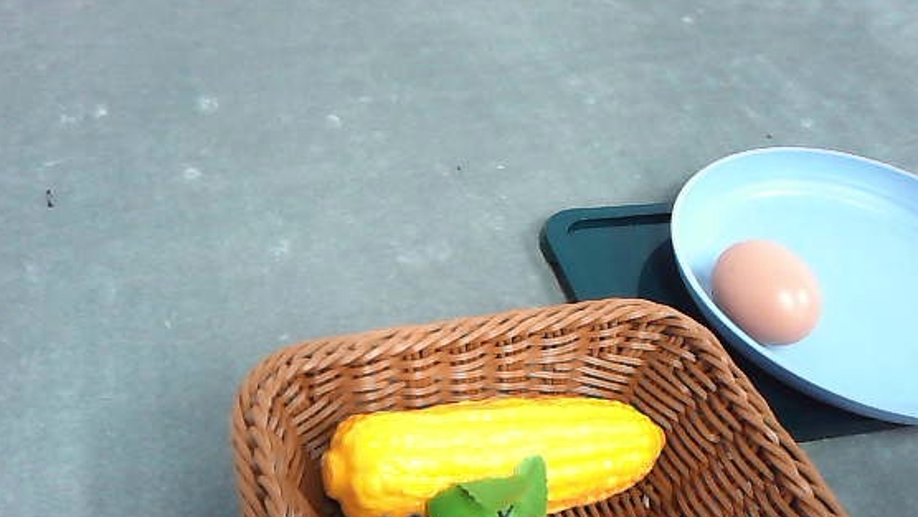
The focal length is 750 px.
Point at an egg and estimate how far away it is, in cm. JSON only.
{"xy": [770, 293], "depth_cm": 37.0}
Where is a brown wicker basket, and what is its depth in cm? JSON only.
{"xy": [732, 496], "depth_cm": 28.9}
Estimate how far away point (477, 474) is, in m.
0.267
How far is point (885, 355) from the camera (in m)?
0.399
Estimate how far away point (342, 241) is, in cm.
42.2
